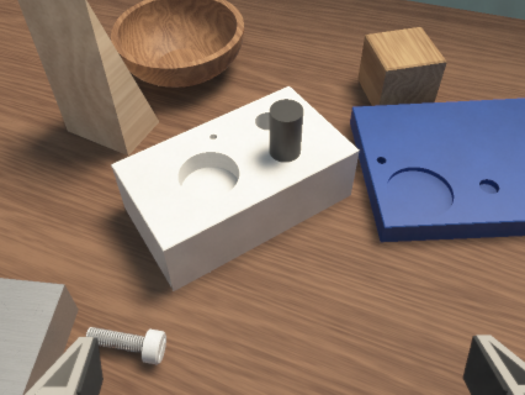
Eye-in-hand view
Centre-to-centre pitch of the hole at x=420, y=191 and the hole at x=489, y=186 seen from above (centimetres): 3.9 cm
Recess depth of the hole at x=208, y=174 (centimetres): 1.3 cm
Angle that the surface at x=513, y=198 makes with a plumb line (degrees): 90°
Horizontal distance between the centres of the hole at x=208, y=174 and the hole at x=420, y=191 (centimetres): 11.8 cm
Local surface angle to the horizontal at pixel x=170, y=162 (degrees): 0°
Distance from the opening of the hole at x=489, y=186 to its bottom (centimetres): 0.4 cm
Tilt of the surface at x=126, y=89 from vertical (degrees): 0°
